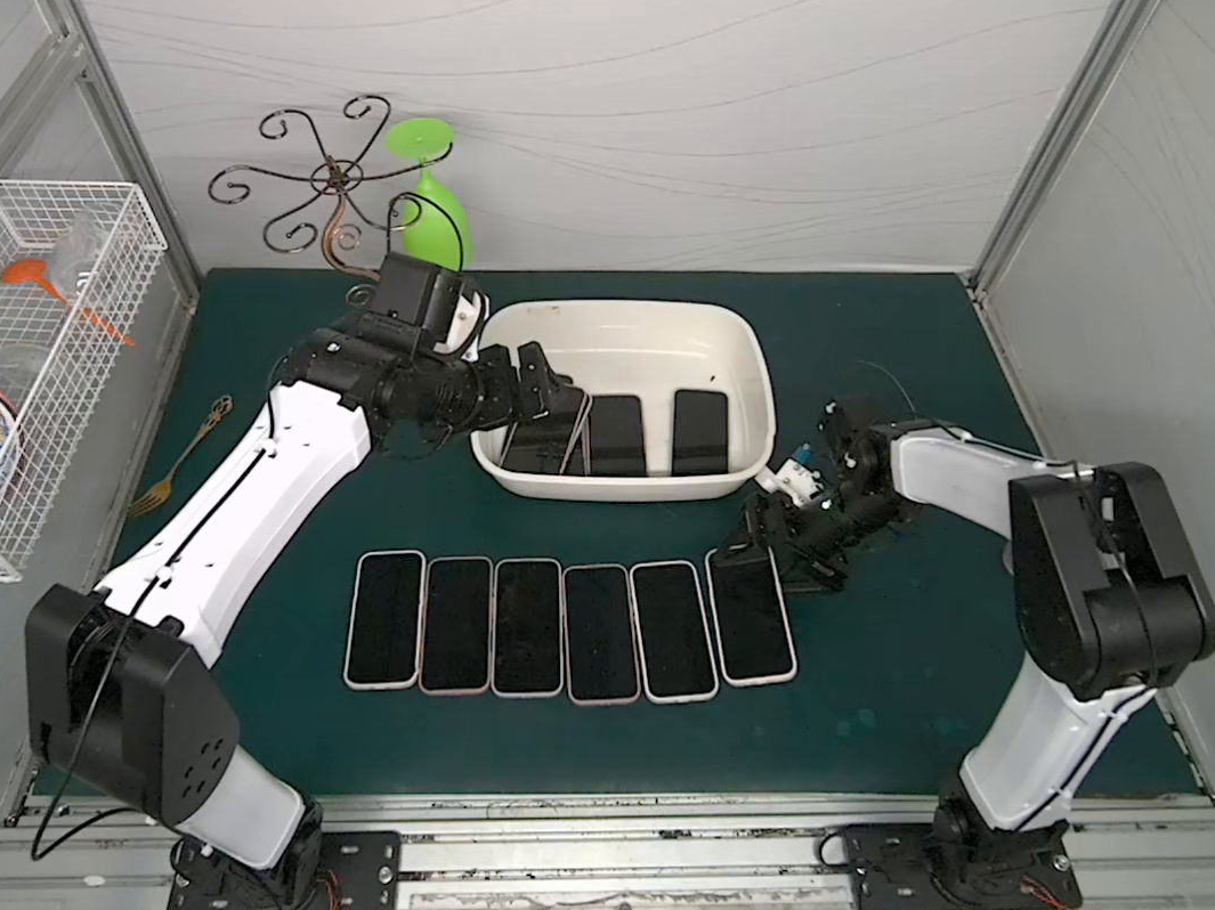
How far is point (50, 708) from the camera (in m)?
0.444
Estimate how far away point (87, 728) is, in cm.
44.9
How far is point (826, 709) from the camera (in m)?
0.850
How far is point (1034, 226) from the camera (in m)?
1.162
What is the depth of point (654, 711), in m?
0.848
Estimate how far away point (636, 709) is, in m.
0.847
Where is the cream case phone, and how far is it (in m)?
(669, 610), 0.904 m
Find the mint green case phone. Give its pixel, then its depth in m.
(526, 630), 0.890 m
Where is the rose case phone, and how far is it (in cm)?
(459, 595), 92.0 cm
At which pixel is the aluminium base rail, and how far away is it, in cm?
(464, 864), 76.2 cm
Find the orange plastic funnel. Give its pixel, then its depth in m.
(27, 270), 0.785 m
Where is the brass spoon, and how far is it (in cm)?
(147, 501), 100.1 cm
